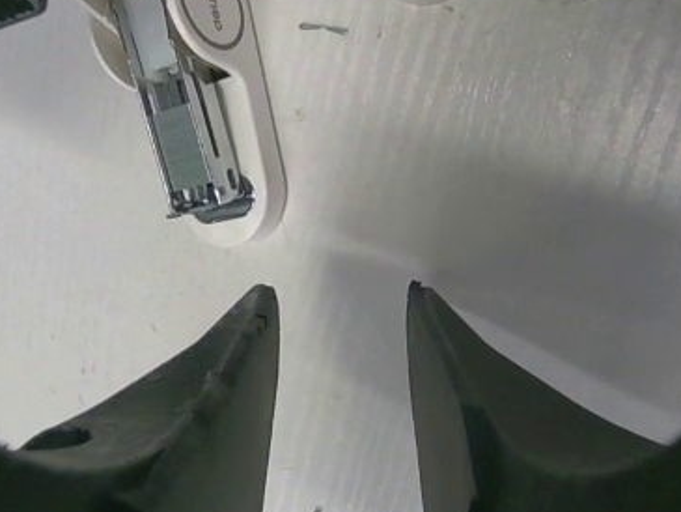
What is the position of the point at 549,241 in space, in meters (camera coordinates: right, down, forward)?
(0.041, -0.003, 0.143)

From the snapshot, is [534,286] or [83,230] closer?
[534,286]

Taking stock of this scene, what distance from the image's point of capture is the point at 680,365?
13.5 centimetres

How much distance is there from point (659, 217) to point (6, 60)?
0.19m

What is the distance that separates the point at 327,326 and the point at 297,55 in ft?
0.21

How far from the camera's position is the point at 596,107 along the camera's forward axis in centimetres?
13.4

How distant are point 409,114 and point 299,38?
3.3 centimetres

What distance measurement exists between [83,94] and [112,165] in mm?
22

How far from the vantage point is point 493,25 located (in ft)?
0.46

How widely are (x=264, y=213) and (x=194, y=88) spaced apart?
3.2cm

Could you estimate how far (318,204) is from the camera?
168 mm

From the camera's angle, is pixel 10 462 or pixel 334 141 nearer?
pixel 10 462

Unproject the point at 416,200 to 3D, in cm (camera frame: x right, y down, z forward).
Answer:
(1.6, -1.2, 15.6)

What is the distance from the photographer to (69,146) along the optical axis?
207mm

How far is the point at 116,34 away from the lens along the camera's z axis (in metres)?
0.17

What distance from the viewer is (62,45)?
201 millimetres

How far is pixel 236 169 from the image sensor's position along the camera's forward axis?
0.548ft

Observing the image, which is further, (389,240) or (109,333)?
(109,333)

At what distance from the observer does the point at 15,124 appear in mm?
217

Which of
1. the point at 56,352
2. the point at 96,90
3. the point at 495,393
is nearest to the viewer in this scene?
the point at 495,393

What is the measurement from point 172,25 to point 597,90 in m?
0.09

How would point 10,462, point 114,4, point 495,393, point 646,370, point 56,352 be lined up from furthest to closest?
point 56,352
point 114,4
point 646,370
point 495,393
point 10,462

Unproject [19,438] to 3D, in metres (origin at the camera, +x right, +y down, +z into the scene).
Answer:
(-0.105, 0.059, 0.242)
